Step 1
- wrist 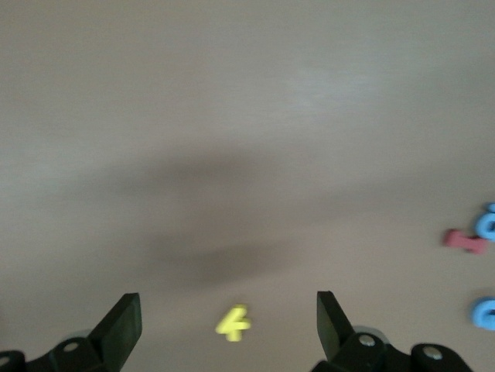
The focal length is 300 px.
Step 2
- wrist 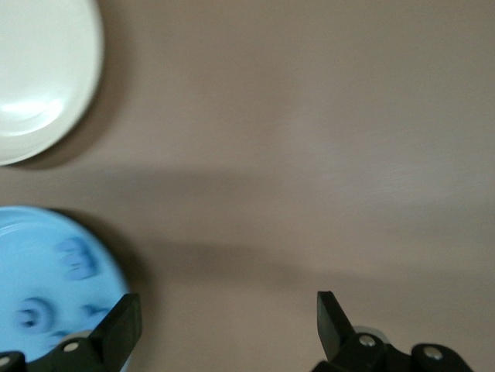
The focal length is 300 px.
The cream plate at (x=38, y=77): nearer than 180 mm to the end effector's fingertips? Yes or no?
No
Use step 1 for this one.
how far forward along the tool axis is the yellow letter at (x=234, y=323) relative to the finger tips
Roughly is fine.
Estimated 117 mm.
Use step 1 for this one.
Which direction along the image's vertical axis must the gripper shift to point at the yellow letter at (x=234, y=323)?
Needs to go down.
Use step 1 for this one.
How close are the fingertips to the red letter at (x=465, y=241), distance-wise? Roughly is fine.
I estimate 235 mm.
